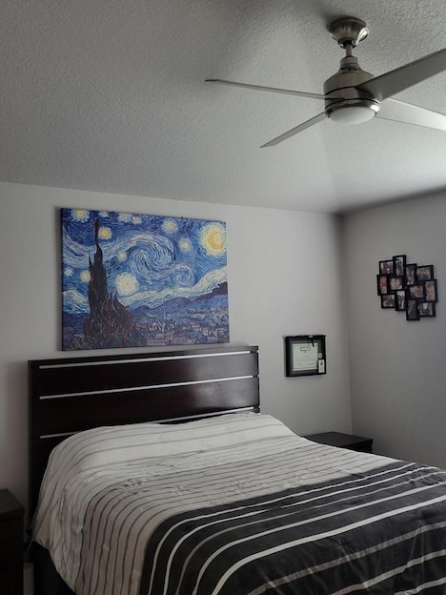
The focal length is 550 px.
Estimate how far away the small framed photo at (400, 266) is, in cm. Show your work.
Edge pixels: (399, 255), (401, 276)
Actual size ≈ 17.0 cm
Size in the image = √((401 − 399)² + (276 − 255)²) = 21 px
Depth = focal length × actual size / size in the image = 550 × 17.0 / 21 = 445.2 cm
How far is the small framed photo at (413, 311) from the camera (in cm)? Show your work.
Edge pixels: (412, 299), (413, 321)
Actual size ≈ 17.4 cm
Size in the image = √((413 − 412)² + (321 − 299)²) = 22 px
Depth = focal length × actual size / size in the image = 550 × 17.4 / 22 = 435.0 cm
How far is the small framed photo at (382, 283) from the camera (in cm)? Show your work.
Edge pixels: (382, 274), (383, 295)
Actual size ≈ 16.8 cm
Size in the image = √((383 − 382)² + (295 − 274)²) = 21 px
Depth = focal length × actual size / size in the image = 550 × 16.8 / 21 = 440.0 cm
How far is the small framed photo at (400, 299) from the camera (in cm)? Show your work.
Edge pixels: (400, 290), (401, 311)
Actual size ≈ 17.0 cm
Size in the image = √((401 − 400)² + (311 − 290)²) = 21 px
Depth = focal length × actual size / size in the image = 550 × 17.0 / 21 = 445.2 cm
